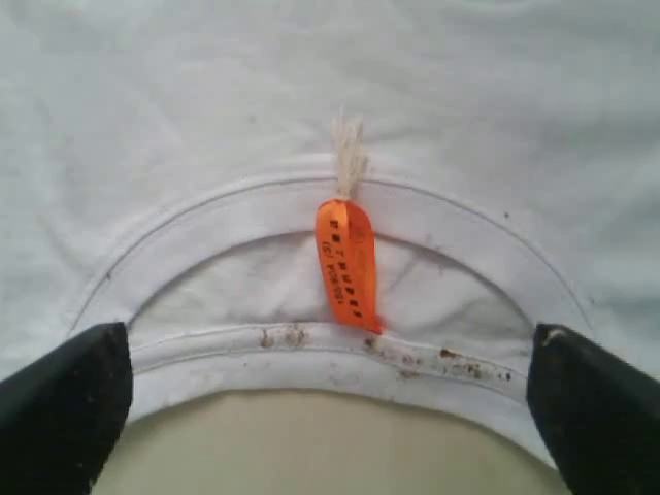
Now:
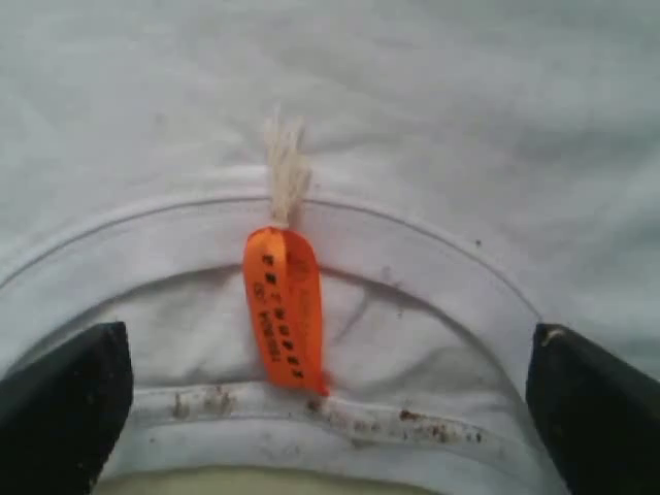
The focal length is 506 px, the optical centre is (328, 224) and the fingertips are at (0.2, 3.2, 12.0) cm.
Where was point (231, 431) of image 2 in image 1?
[305, 360]
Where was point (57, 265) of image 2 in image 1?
[177, 228]
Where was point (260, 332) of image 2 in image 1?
[328, 280]
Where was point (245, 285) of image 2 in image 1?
[317, 243]
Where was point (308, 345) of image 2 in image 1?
[365, 294]
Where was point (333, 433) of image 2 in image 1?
[385, 365]
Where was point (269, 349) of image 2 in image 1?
[335, 293]
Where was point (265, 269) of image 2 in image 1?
[332, 231]
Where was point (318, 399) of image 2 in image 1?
[373, 337]
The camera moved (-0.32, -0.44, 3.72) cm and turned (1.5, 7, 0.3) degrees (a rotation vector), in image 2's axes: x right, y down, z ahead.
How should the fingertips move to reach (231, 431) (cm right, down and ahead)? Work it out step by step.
Match in image 1: (305, 360)
Lens distortion: small
With the camera's turn undone = (305, 360) rotated by (-1.5, -7, -0.3) degrees = (243, 377)
Parallax in y = 377 - 431 = -54 px
Pixels from centre = 377 - 224 = 153 px
Depth = (focal length · move down - pixels from centre · move ahead) / parallax = (506 · (-0.44) - 153 · 3.72) / (-54) = (-222.64 - 569.16) / (-54) = -791.8 / (-54) = 14.7 cm
Right of the camera = (x - centre x) · depth / focal length = (231 - 328) · 14.7 / 506 = -2.8 cm
Down from the camera = (y - centre y) · depth / focal length = (431 - 224) · 14.7 / 506 = 6.0 cm
Offset = (right, down, depth) - fingertips = (-2.8, 6.0, 14.7) - (0.2, 3.2, 12.0) = (-3.0, 2.8, 2.7) cm
If I closed now, would that point be between the fingertips? no
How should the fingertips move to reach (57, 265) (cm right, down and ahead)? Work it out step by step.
Match in image 1: (177, 228)
Lens distortion: small
With the camera's turn undone = (177, 228) rotated by (-1.5, -7, -0.3) degrees = (107, 243)
Parallax in x = 107 - 57 = 50 px
Pixels from centre = 107 - 328 = -221 px
Depth = (focal length · move right - pixels from centre · move ahead) / parallax = (506 · (-0.32) - (-221) · 3.72) / 50 = (-161.92 - (-822.12)) / 50 = 660.2 / 50 = 13.2 cm
Right of the camera = (x - centre x) · depth / focal length = (57 - 328) · 13.2 / 506 = -7.1 cm
Down from the camera = (y - centre y) · depth / focal length = (265 - 224) · 13.2 / 506 = 1.1 cm
Offset = (right, down, depth) - fingertips = (-7.1, 1.1, 13.2) - (0.2, 3.2, 12.0) = (-7.3, -2.1, 1.2) cm
If I closed now, would that point be between the fingertips? no
